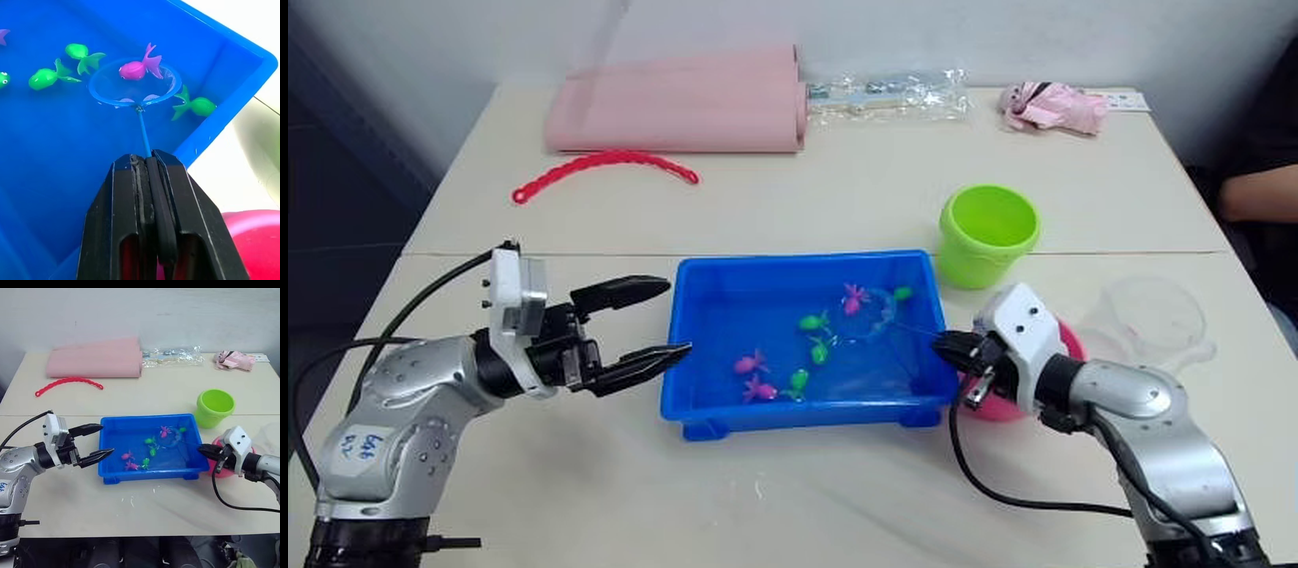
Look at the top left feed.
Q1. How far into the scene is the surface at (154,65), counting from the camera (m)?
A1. 0.191 m from the camera.

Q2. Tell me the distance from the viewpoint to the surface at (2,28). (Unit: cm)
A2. Roughly 22.9 cm from the viewpoint.

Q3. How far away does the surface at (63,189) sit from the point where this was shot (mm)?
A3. Close to 163 mm.

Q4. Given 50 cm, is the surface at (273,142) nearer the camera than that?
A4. yes

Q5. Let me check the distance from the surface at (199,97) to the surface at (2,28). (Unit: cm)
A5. Estimated: 21.2 cm.

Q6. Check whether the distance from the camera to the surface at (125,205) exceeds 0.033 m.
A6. yes

